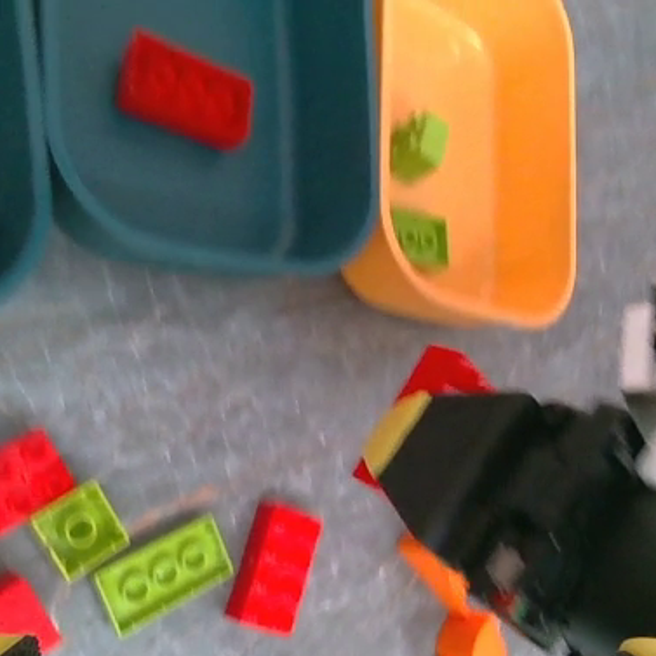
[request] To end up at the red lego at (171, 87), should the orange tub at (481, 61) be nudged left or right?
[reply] left
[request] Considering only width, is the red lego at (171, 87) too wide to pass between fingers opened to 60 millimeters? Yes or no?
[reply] no
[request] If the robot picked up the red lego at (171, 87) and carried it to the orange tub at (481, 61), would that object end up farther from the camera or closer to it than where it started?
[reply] farther
